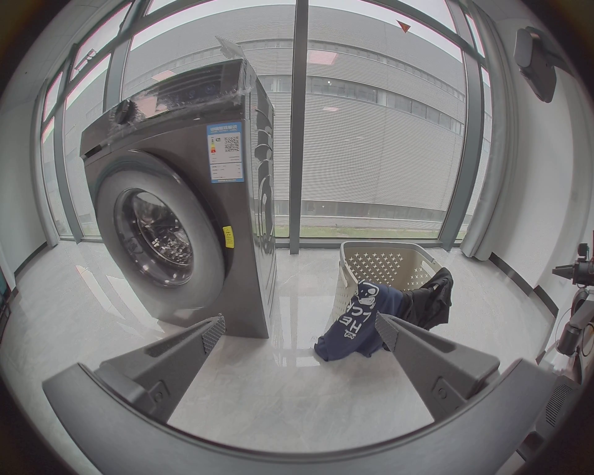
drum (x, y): 155,238
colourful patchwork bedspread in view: nope
